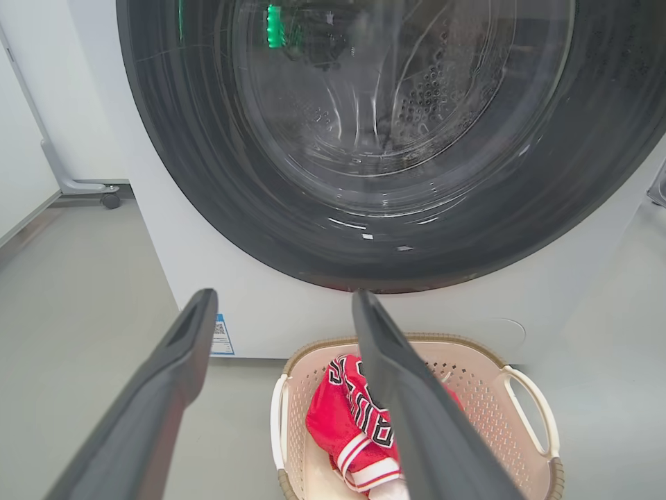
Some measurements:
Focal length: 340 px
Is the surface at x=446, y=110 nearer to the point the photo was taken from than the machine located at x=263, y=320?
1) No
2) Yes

2) Yes

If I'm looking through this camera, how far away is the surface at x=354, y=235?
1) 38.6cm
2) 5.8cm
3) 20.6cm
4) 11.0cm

1) 38.6cm

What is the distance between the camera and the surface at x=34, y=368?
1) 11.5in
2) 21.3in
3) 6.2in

2) 21.3in

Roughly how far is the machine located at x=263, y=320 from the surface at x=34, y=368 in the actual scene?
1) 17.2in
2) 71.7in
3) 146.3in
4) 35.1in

1) 17.2in

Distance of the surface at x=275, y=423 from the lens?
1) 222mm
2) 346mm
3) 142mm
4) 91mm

2) 346mm

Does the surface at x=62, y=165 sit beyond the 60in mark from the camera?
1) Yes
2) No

2) No

